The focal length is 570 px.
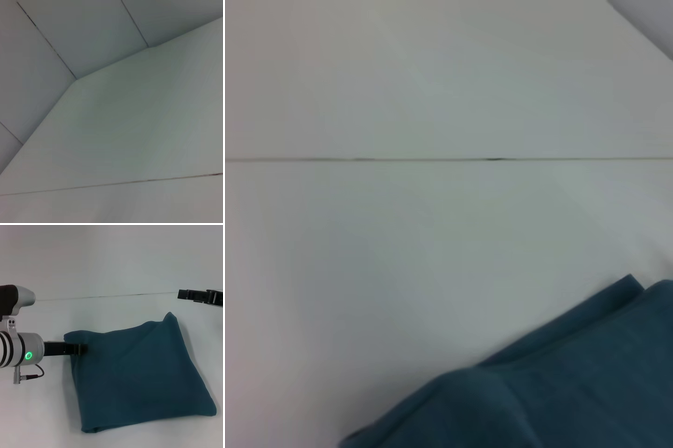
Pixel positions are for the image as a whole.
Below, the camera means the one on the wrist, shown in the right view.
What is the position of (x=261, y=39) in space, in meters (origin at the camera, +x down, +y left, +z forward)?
(-0.125, 0.127, 0.384)

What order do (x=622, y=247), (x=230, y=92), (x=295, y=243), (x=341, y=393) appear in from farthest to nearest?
(x=622, y=247)
(x=230, y=92)
(x=295, y=243)
(x=341, y=393)

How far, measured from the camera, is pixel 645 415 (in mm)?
288

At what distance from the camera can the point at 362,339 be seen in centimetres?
24.6

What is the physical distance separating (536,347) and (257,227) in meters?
0.15

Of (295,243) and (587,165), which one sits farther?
(587,165)

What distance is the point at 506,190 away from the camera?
1.255ft

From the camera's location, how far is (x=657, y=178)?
49.9 centimetres

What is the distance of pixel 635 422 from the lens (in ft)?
0.92

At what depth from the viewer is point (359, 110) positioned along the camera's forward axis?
0.37 metres

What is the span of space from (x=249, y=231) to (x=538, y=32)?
18.60 inches

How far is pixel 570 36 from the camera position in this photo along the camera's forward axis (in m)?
0.68

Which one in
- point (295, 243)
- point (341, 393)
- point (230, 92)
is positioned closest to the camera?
point (341, 393)

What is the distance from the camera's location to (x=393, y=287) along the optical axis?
0.906 feet

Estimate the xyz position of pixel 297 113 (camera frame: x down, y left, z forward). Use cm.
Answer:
(-6.7, 9.1, 34.3)

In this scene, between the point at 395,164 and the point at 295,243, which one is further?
the point at 395,164

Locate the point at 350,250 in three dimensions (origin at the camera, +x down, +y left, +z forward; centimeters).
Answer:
(1.3, 4.9, 28.1)

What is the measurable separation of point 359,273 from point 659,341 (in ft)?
0.59

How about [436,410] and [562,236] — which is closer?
[436,410]

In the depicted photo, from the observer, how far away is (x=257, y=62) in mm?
361

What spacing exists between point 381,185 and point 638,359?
17.1 cm

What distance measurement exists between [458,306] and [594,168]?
225 millimetres

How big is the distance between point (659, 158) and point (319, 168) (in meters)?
0.34
